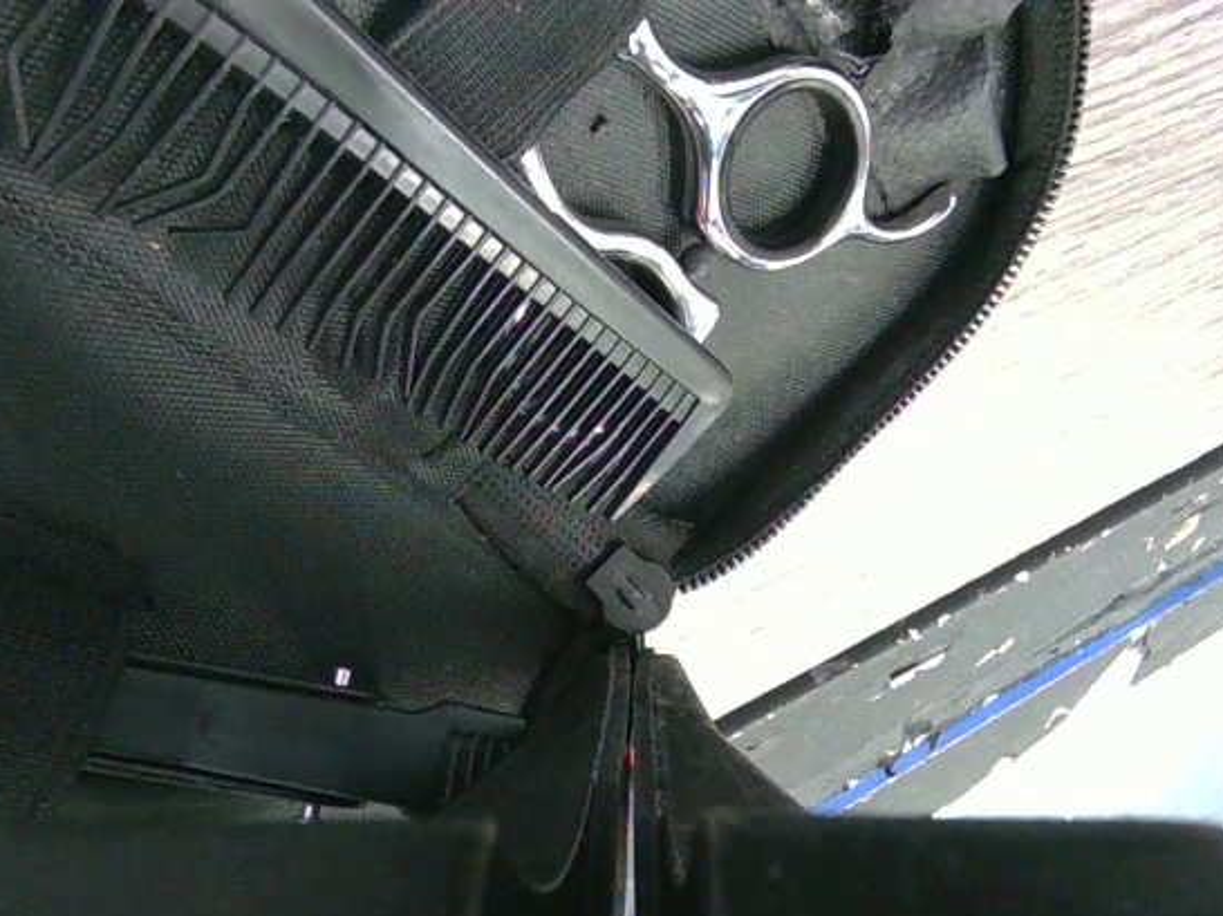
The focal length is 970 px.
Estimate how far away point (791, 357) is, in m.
0.143
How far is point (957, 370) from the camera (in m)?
0.178
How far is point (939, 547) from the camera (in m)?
0.217
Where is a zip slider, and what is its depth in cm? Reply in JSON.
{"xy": [632, 583], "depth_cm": 14.2}
